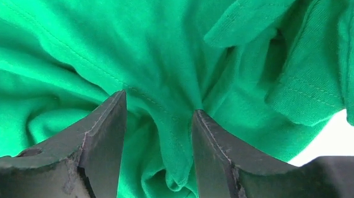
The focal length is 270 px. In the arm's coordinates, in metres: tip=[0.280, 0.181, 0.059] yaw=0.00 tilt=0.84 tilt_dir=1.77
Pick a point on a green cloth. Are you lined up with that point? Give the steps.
Green cloth: pixel (81, 6)
Going straight down, the gripper lands at: (161, 109)
Gap right in the image ≈ -0.051 m
Gap up in the image ≈ 0.062 m
Image right, in the arm's axes = (cos(yaw), sin(yaw)) = (cos(0.00), sin(0.00)) = (1.000, 0.000)
Image up, in the arm's axes = (-sin(yaw), cos(yaw)) = (0.000, 1.000)
Move = gap right · image right + gap up · image up = -0.051 · (1.000, 0.000) + 0.062 · (0.000, 1.000) = (-0.051, 0.062) m
Target = tip + move = (0.280, 0.181) + (-0.051, 0.062) = (0.229, 0.243) m
Distance to move = √((-0.051)² + 0.062²) = 0.080 m
Lined up (within 0.02 m)? 0.080 ≥ 0.02, so no
